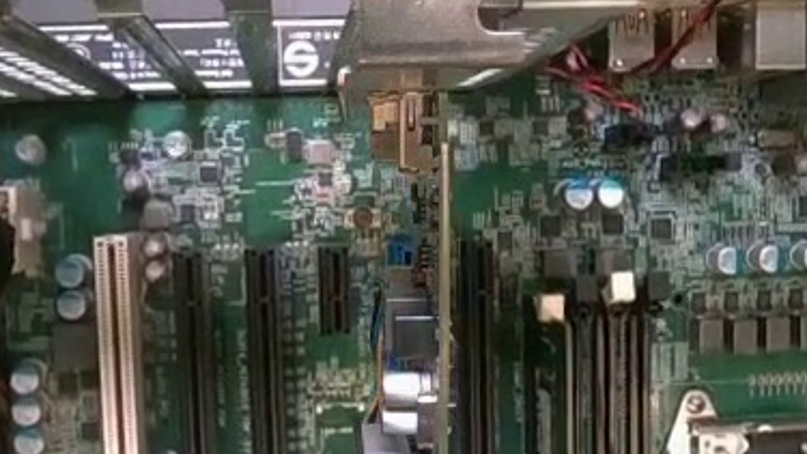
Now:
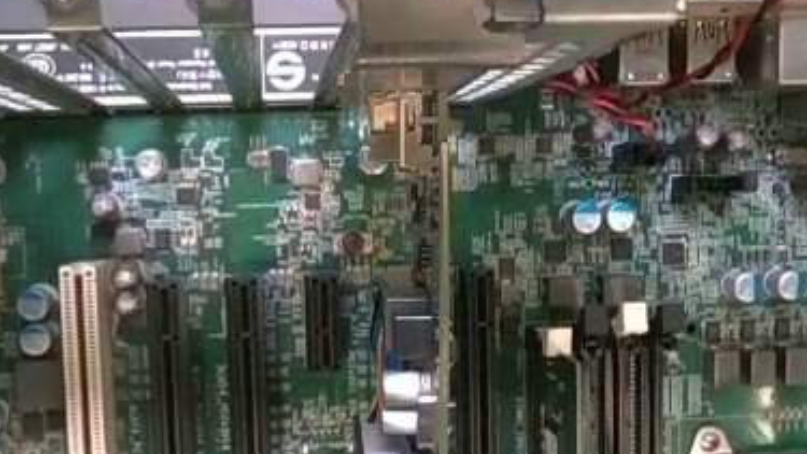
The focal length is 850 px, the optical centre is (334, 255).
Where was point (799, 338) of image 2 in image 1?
[780, 309]
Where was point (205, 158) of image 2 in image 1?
[226, 139]
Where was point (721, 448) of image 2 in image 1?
[707, 411]
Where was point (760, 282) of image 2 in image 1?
[743, 256]
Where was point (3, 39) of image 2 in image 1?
[56, 25]
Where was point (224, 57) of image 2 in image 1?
[246, 42]
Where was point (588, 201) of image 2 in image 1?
[581, 179]
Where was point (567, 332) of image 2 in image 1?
[559, 299]
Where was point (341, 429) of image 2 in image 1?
[351, 390]
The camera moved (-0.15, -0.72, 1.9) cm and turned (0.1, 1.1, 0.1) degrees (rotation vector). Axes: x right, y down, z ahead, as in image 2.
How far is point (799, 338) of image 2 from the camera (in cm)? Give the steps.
In image 1: (780, 309)
Lens distortion: small
With the camera's turn undone = (780, 309) rotated by (-0.1, -1.1, -0.1) degrees = (760, 309)
Parallax in x = 760 - 799 = -39 px
Pixels from centre = 760 - 334 = 426 px
Depth = (focal length * move right - pixels from centre * move ahead) / parallax = (850 * (-0.15) - 426 * 1.9) / (-39) = (-127.5 - 809.4) / (-39) = -936.9 / (-39) = 24.0 cm
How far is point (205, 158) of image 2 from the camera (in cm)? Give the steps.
In image 1: (226, 139)
Lens distortion: small
With the camera's turn undone = (226, 139) rotated by (-0.1, -1.1, -0.1) degrees = (209, 140)
Parallax in y = 140 - 158 = -18 px
Pixels from centre = 140 - 255 = -115 px
Depth = (focal length * move down - pixels from centre * move ahead) / parallax = (850 * (-0.72) - (-115) * 1.9) / (-18) = (-612 - (-218.5)) / (-18) = -393.5 / (-18) = 21.9 cm
